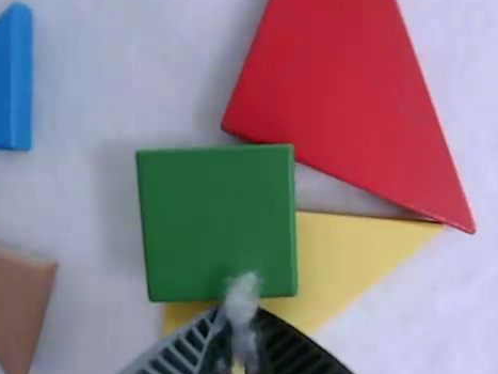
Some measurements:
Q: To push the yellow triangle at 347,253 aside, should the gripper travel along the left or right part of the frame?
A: right
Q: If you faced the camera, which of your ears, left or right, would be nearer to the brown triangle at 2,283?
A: right
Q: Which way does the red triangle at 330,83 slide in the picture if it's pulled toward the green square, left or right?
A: left
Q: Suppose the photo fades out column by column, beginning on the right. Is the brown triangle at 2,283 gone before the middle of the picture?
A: no
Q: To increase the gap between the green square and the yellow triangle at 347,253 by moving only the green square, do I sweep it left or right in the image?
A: left
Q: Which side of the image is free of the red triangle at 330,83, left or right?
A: left
